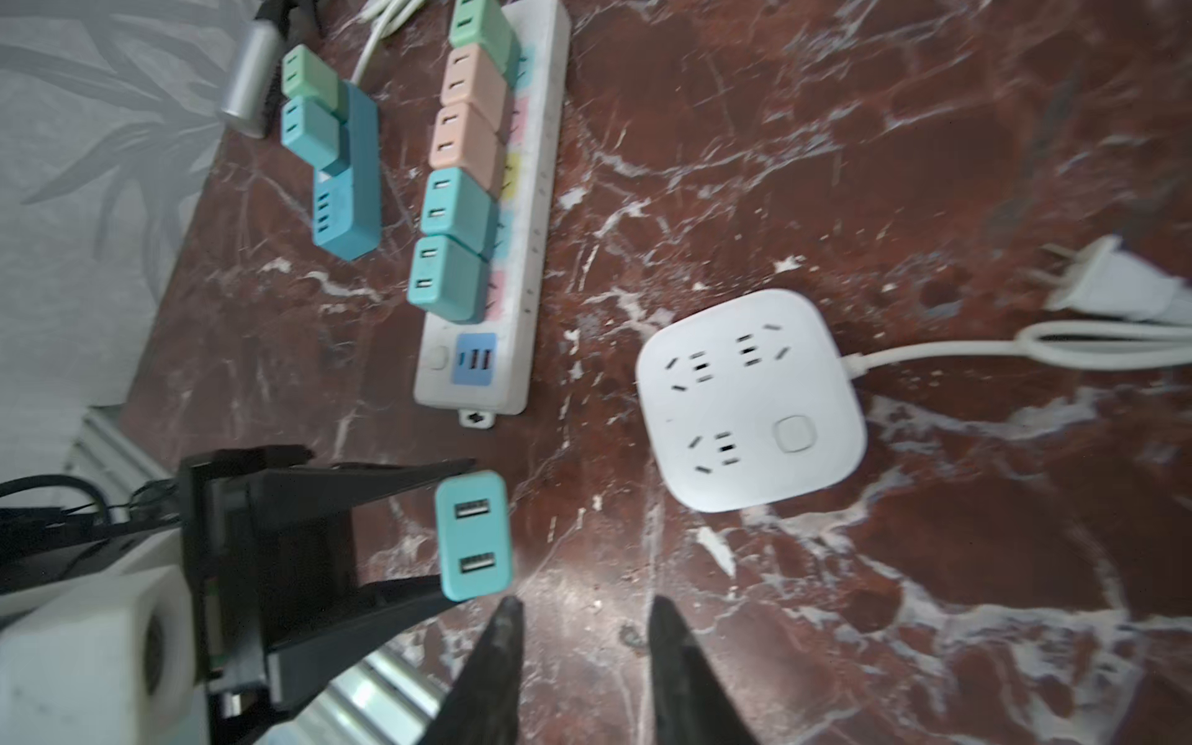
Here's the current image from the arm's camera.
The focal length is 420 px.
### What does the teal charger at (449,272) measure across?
Something like 4.7 cm.

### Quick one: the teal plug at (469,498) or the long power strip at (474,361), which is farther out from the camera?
The long power strip is more distant.

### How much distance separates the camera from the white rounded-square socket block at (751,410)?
That's 21.3 cm.

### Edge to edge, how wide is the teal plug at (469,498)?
I'd put it at 2.5 cm.

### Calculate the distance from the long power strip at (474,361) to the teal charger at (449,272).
Straight line: 5.9 cm.

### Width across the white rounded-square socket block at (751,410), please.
It's about 10.0 cm across.

